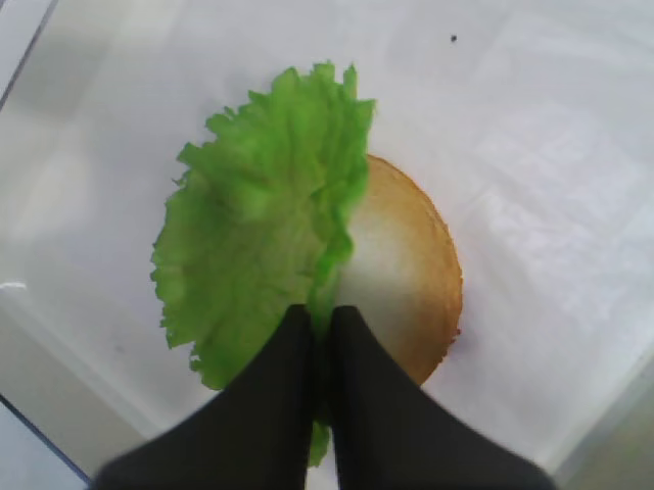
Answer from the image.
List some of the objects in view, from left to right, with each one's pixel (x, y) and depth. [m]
1. white tray: [20, 21]; 0.217 m
2. white paper sheet: [528, 126]; 0.164 m

